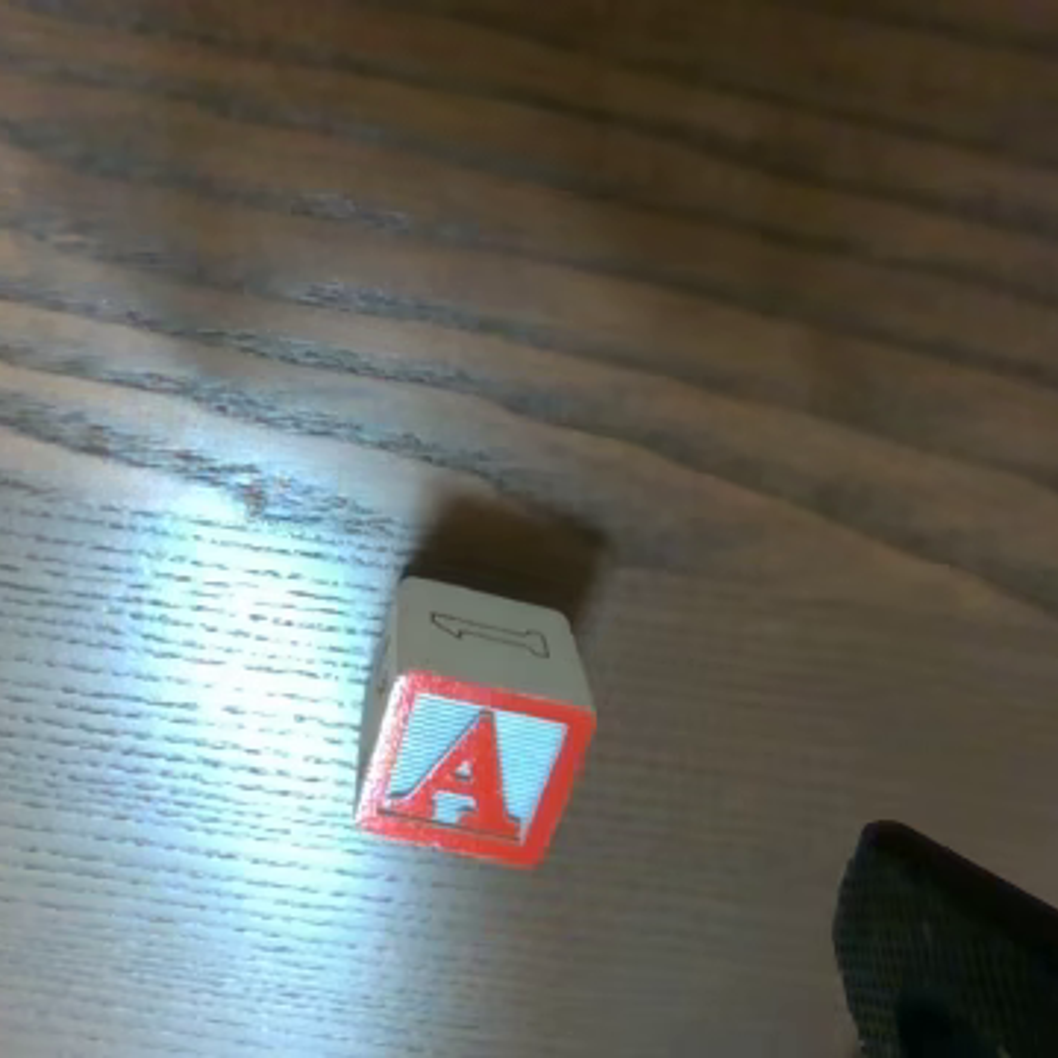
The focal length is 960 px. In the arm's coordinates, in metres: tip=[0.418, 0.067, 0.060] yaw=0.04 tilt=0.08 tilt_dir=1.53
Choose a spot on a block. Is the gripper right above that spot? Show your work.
Block: at (480, 700)
Spot straight below the gripper: (383, 641)
Error right in the picture ≈ 0.014 m
Error up in the picture ≈ -0.005 m
Picture right, in the arm's axes = (cos(yaw), sin(yaw)) = (cos(0.04), sin(0.04)) = (0.999, 0.040)
Picture up, in the arm's axes = (-sin(yaw), cos(yaw)) = (-0.040, 0.999)
Move = error right × picture right + error up × picture up = 0.014 × (0.999, 0.040) + (-0.005) × (-0.040, 0.999) = (0.014, -0.004) m
Goal = tip + move = (0.418, 0.067) + (0.014, -0.004) = (0.432, 0.063) m
Distance to move = √(0.014² + (-0.004)²) = 0.015 m
Lined up (within 0.02 m)? 0.015 < 0.02, so yes
